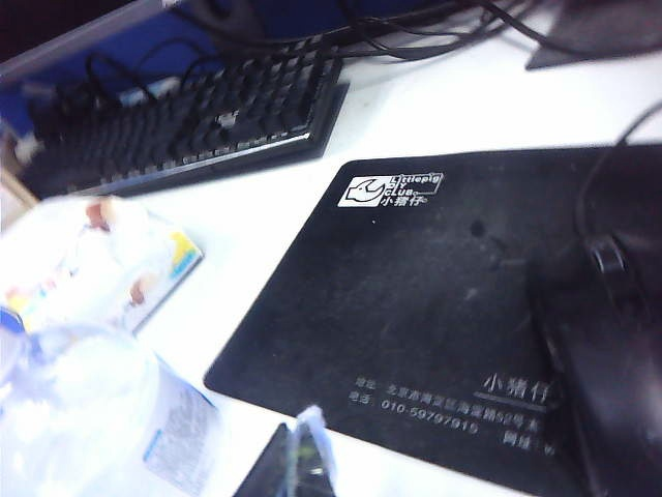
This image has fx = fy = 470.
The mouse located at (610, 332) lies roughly 12.9 cm from the fingertips.
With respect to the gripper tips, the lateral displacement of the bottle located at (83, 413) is 8.5 cm to the left.
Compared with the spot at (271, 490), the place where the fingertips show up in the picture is higher.
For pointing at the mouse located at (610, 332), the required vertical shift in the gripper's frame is down.
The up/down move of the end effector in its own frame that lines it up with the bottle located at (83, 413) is 6.0 cm down.
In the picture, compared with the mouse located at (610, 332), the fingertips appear lower.
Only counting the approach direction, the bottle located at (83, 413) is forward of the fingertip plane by 5.1 cm.
